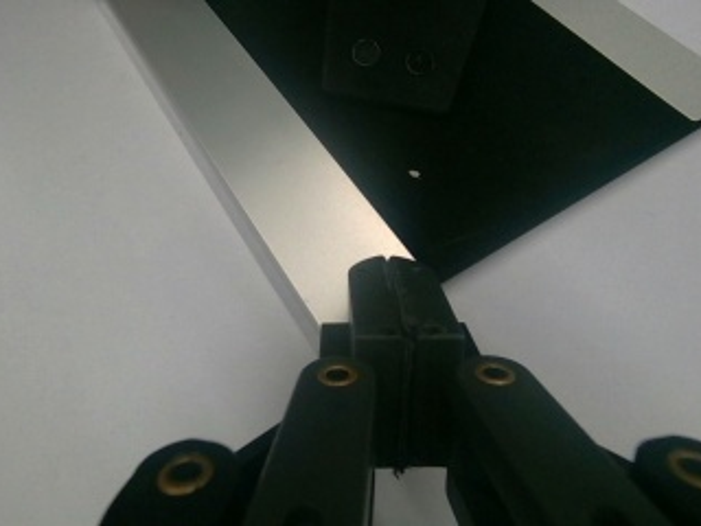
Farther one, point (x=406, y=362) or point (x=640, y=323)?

Point (x=640, y=323)

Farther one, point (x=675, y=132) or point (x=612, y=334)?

Point (x=675, y=132)

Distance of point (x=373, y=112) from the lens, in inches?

Approx. 5.7 in

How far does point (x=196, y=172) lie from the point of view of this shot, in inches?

Approx. 5.3 in

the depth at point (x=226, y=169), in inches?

Approx. 5.2 in

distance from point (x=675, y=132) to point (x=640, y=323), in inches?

Approx. 2.8 in

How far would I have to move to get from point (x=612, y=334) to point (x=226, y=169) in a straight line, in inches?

Approx. 4.3 in

